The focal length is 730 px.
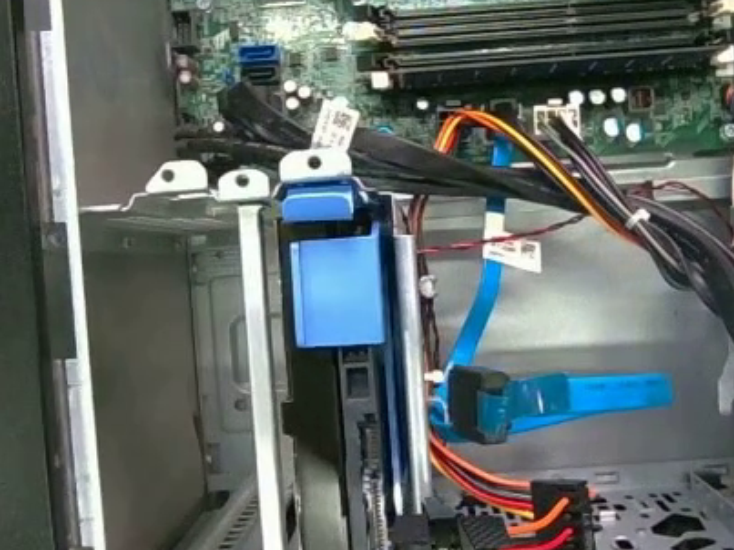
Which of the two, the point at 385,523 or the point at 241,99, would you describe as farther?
the point at 241,99

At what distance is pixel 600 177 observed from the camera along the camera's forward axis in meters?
0.26

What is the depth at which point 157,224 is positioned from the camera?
0.25m

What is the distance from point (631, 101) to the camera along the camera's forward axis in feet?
0.98

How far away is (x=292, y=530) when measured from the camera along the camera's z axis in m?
0.19

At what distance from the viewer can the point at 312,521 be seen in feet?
0.60

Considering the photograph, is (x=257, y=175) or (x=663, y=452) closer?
(x=257, y=175)

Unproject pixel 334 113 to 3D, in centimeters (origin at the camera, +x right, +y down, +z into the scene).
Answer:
(-1.1, -5.4, 24.2)

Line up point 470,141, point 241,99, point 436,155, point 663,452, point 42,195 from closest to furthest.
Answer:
1. point 42,195
2. point 436,155
3. point 241,99
4. point 470,141
5. point 663,452

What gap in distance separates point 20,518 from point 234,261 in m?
0.18

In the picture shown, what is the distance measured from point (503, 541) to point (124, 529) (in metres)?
0.13

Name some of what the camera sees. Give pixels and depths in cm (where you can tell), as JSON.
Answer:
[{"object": "black power connector", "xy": [545, 498], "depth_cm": 18.9}, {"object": "blue data cable", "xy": [567, 394]}, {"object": "perforated bay floor", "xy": [694, 547], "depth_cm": 25.8}, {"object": "disk", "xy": [361, 447], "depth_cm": 18.2}]

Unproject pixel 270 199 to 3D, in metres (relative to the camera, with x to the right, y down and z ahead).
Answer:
(-0.023, -0.019, 0.178)

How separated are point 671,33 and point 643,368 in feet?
0.48

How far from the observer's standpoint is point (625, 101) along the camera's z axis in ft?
1.00

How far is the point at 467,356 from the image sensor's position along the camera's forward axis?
0.26 meters

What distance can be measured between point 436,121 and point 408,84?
0.02 meters

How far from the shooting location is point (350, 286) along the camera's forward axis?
0.18 m
